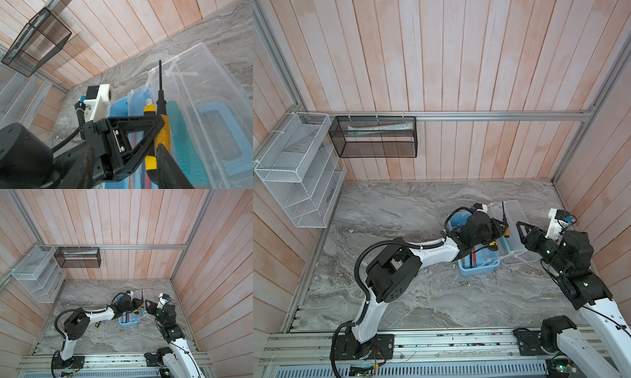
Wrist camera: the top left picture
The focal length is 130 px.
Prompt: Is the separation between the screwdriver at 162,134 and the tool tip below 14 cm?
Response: Yes

